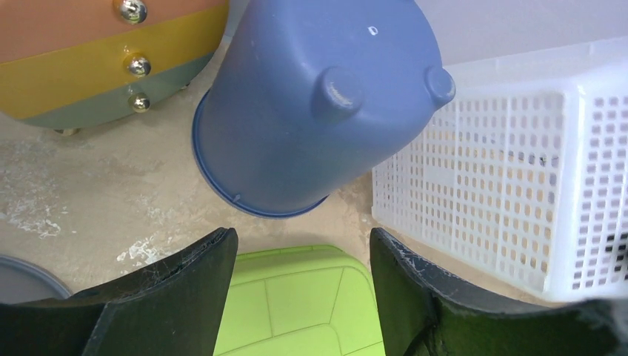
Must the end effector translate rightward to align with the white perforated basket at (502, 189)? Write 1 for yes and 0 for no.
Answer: 1
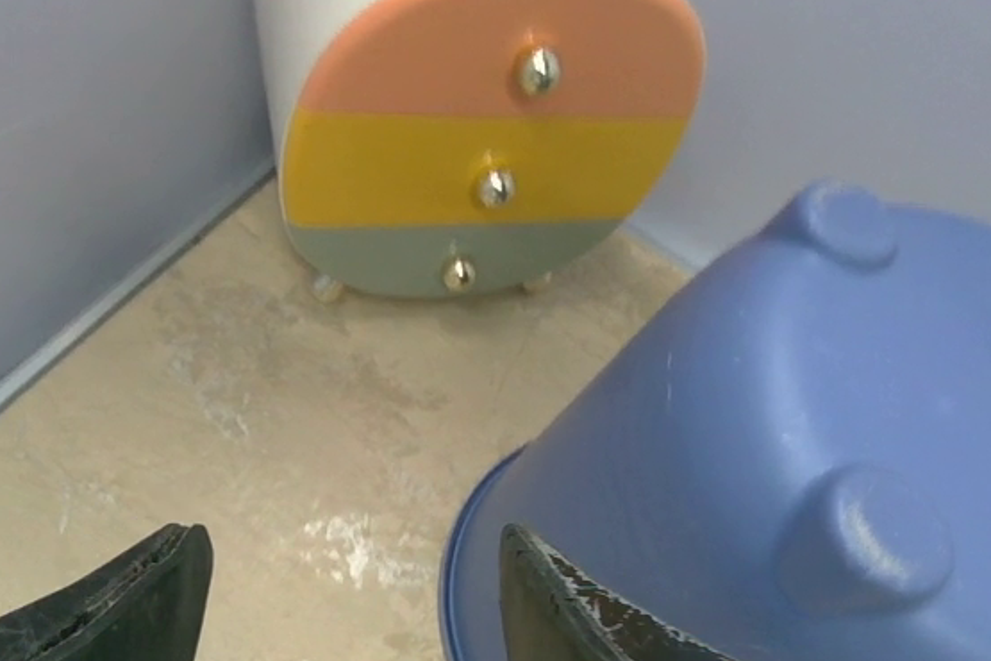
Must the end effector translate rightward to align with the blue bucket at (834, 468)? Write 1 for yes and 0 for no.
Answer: 1
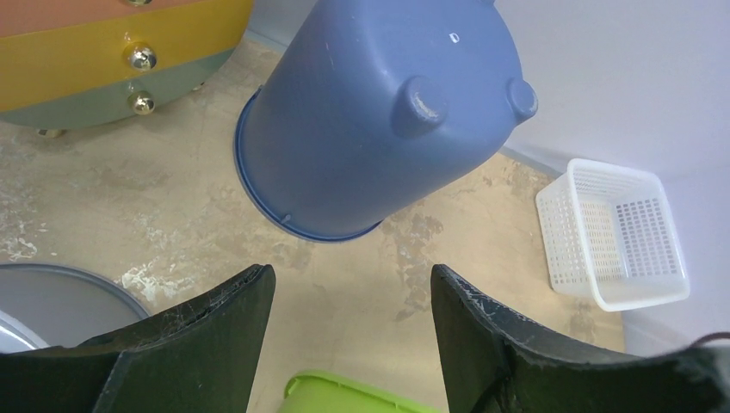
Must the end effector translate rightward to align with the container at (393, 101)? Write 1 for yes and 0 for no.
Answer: 1
